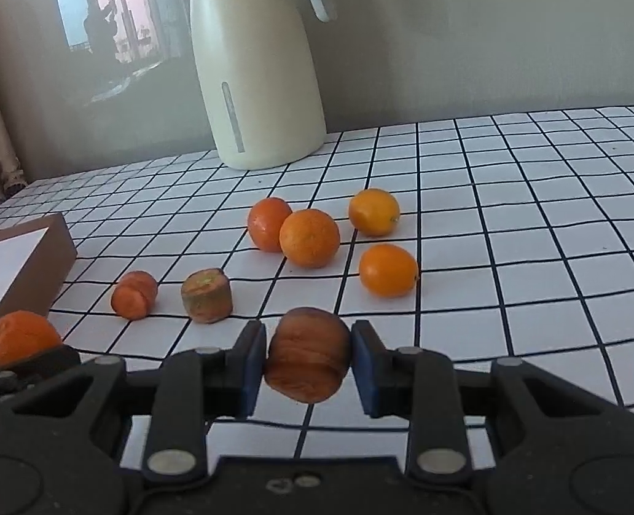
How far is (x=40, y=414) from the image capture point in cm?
7.2

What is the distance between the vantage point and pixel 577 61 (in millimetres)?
483

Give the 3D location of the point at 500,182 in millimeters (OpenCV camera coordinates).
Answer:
(156, -62, 366)

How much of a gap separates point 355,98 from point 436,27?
0.468 feet

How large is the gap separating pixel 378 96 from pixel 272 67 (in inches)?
6.80

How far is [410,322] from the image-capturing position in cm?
24.6

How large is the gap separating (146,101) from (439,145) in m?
0.443

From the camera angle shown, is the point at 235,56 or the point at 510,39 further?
the point at 510,39

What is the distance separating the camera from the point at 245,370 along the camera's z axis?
0.339 ft

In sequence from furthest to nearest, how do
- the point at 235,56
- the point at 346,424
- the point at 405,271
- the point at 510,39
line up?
the point at 510,39 → the point at 235,56 → the point at 405,271 → the point at 346,424

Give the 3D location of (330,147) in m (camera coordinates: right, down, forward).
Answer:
(0.016, -0.127, 0.526)

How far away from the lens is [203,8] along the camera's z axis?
429mm

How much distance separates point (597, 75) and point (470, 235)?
15.09 inches

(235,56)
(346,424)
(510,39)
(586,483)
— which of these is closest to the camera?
(586,483)

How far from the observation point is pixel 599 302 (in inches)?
8.63

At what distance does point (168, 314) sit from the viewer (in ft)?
0.974

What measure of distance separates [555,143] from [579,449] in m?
0.437

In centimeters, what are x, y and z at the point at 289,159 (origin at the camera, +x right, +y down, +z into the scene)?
(-3.0, -10.8, 49.9)

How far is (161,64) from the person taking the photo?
0.603m

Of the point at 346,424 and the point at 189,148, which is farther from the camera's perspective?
the point at 189,148

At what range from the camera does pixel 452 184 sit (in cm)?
38.3

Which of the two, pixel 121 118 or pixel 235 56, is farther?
pixel 121 118

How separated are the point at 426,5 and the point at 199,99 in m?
0.342
